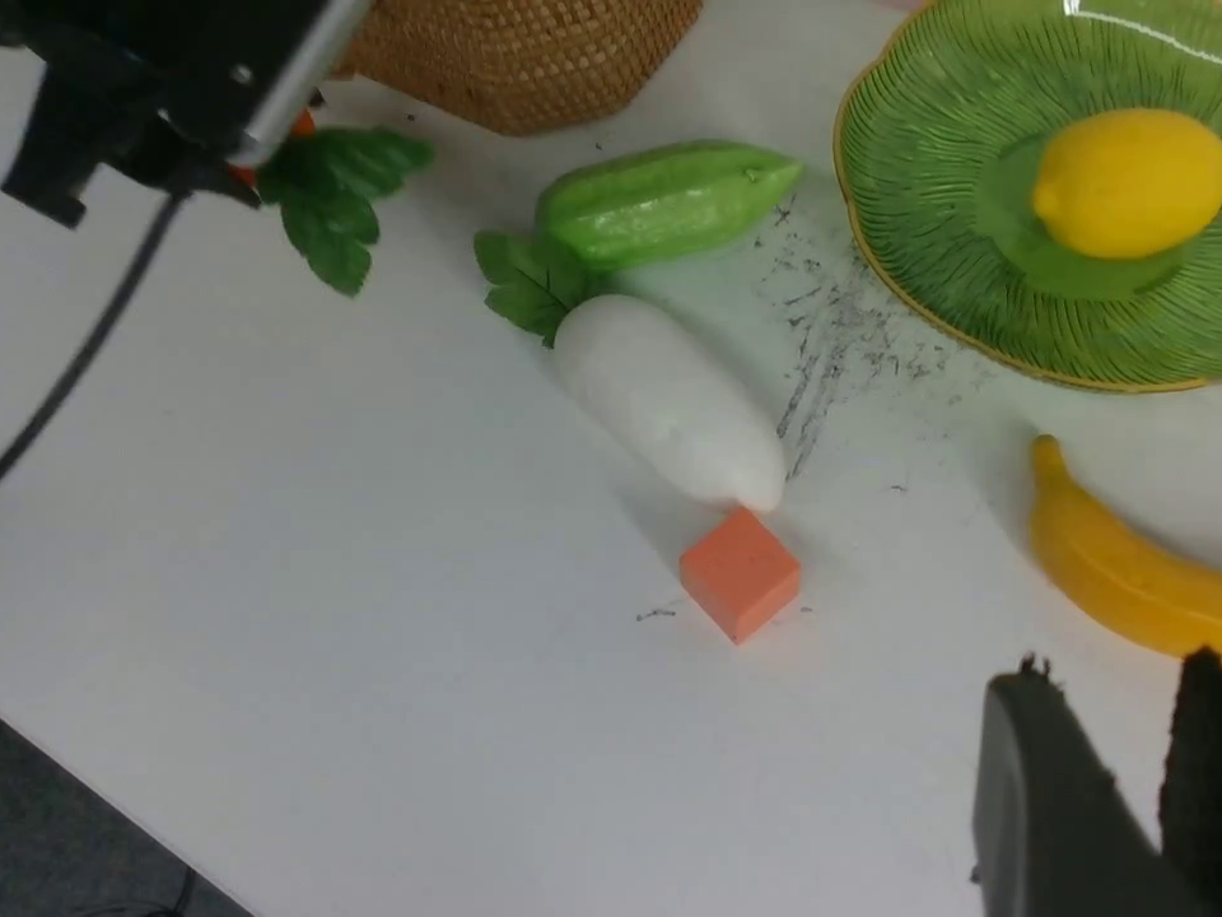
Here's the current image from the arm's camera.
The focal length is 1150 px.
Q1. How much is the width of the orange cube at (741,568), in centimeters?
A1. 4.1

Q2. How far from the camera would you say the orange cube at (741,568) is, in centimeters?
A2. 46.0

